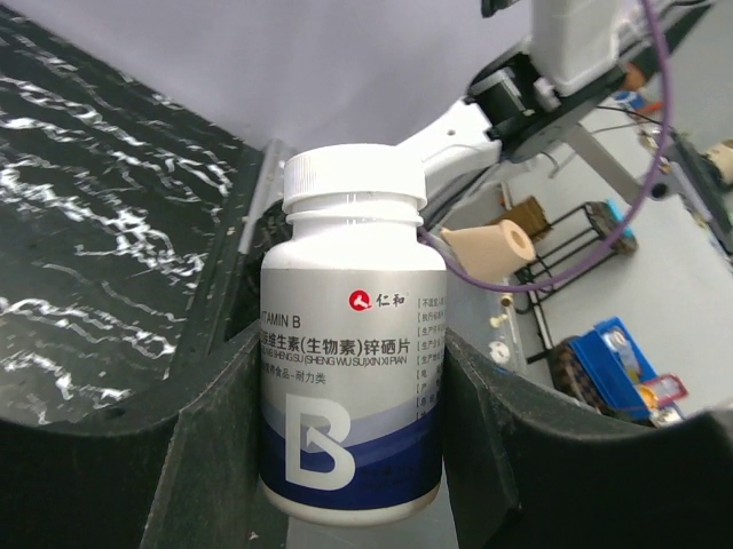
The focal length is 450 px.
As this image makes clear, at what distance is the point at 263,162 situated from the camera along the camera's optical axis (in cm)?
70.8

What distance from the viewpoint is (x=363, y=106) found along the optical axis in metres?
0.711

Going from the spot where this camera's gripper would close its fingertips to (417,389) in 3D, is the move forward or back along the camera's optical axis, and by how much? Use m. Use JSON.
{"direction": "back", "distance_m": 0.042}

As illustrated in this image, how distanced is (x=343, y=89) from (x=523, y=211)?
2346mm

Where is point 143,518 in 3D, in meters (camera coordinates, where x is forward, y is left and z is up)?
(0.063, 0.030, -0.034)

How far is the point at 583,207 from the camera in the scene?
2306 mm

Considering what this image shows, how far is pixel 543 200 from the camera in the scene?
3010 mm

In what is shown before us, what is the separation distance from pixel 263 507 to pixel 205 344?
17.6cm

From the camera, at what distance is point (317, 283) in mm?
103

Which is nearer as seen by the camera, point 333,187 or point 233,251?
point 333,187

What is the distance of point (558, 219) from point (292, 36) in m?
2.472

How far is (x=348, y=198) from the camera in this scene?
0.357 ft

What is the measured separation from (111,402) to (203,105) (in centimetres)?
46.5

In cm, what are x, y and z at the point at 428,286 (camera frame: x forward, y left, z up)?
(11.0, -1.7, -0.2)

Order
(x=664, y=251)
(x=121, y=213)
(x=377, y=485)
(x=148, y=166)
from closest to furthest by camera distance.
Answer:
1. (x=377, y=485)
2. (x=121, y=213)
3. (x=148, y=166)
4. (x=664, y=251)

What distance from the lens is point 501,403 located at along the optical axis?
83 mm

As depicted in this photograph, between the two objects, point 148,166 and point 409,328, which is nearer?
point 409,328

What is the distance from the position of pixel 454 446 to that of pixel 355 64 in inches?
25.59

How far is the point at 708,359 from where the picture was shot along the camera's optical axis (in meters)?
1.889

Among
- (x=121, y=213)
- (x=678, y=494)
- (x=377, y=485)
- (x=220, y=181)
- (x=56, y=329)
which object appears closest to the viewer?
(x=678, y=494)

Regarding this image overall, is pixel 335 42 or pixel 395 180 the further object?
pixel 335 42

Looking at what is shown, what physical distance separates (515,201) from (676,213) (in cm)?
112.9

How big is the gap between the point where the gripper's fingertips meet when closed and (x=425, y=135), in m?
0.348

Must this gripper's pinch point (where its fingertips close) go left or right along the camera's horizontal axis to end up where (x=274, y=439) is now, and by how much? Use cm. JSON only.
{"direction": "left", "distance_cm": 1.9}

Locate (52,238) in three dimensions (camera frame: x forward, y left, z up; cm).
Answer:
(44.3, 30.5, 4.0)

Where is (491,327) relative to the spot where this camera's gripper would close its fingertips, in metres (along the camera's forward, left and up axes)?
(0.708, -0.258, -0.077)

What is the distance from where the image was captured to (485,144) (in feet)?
1.419
